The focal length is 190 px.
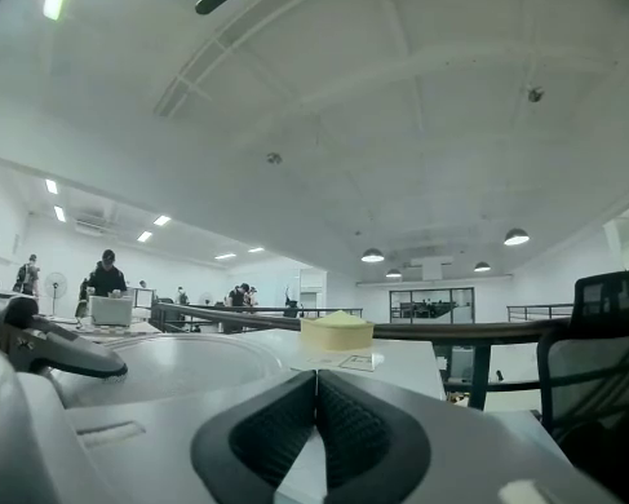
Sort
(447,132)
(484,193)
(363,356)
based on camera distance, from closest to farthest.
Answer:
(363,356) → (447,132) → (484,193)

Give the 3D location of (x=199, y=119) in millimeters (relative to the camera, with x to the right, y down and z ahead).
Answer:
(-1595, -1891, 2290)

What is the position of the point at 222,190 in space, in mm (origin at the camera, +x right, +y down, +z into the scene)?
(-1411, -969, 2855)

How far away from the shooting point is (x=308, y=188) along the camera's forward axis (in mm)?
3801

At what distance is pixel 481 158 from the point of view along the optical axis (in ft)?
8.04

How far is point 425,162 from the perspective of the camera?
2858mm

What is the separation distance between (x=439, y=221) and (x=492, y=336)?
458.8 cm

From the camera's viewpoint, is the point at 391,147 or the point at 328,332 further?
the point at 391,147

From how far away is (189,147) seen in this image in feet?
7.79

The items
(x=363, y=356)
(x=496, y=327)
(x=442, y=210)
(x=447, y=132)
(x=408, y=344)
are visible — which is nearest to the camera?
(x=363, y=356)

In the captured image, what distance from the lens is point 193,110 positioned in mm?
2138

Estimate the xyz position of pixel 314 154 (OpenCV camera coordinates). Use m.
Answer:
(-0.004, -1.573, 3.025)

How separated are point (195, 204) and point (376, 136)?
9.135 ft

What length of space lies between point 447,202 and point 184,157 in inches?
185.89

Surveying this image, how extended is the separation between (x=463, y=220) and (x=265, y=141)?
446.6 centimetres

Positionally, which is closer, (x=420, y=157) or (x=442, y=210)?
(x=420, y=157)

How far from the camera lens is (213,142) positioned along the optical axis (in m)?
2.56

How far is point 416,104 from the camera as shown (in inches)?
79.42

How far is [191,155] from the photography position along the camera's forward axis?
7.958 ft

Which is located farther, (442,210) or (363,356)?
(442,210)

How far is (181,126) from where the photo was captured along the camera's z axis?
2.21 metres

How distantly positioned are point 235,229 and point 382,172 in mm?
2706

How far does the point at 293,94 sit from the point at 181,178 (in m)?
1.84
